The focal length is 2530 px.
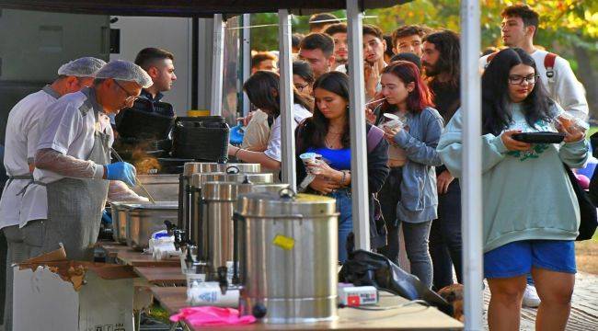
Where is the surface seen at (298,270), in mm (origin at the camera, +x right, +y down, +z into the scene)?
(-2, 344, 8249)

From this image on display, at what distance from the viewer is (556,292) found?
12.2m

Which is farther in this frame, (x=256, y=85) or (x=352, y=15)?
(x=256, y=85)

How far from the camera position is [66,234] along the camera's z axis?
45.7ft

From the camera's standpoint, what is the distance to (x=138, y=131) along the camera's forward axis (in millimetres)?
16701

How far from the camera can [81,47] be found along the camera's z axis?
19.8 m

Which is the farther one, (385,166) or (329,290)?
(385,166)

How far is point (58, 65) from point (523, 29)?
3.90 meters

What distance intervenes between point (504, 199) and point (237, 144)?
7.93 meters

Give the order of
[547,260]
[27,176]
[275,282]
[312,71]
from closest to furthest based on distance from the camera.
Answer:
[275,282], [547,260], [27,176], [312,71]

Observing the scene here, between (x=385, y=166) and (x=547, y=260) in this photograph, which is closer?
(x=547, y=260)

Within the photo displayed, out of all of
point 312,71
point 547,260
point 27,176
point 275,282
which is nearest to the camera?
point 275,282

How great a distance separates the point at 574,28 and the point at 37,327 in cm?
3826

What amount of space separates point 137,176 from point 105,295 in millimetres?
2960

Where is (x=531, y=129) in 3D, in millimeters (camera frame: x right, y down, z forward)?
(1129, -177, 12284)

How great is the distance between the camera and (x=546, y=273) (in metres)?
12.1

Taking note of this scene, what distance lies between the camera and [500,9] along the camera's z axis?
45.0 m

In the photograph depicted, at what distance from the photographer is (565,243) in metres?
12.1

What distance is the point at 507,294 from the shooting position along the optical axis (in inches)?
484

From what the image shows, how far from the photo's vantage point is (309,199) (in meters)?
8.51

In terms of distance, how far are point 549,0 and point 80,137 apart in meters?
26.3

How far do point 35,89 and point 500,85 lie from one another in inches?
311

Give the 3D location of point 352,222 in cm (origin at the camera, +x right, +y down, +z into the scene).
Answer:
(29, 30, 1342)
